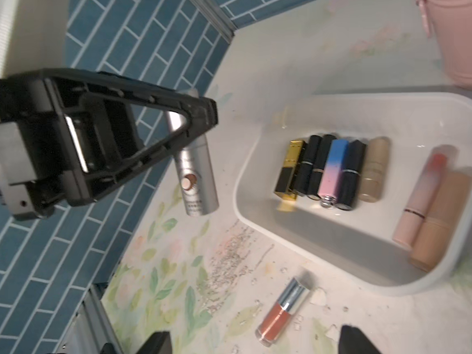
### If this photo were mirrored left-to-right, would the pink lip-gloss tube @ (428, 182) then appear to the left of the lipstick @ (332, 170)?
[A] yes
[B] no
[A] yes

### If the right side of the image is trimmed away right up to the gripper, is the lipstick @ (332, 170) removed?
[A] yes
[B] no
[A] yes

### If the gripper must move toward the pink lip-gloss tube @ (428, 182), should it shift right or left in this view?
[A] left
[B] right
[B] right

